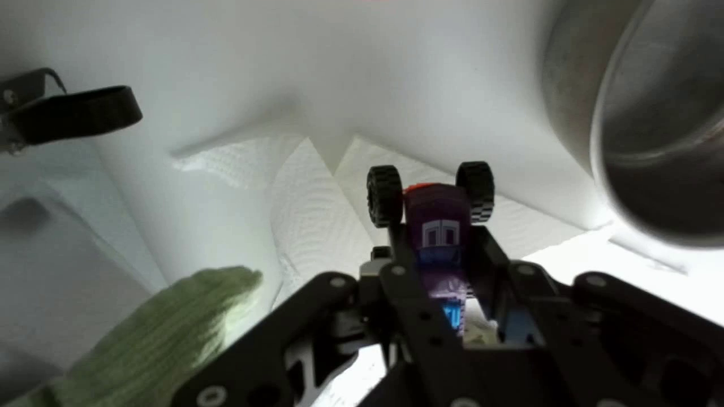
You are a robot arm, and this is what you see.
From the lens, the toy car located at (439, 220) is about 16.1 cm away.
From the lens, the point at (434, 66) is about 22.6 cm away.
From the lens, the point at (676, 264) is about 31.6 cm away.
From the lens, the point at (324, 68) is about 22.2 cm away.
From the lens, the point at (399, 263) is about 13.1 cm away.
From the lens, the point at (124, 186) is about 24.6 cm away.
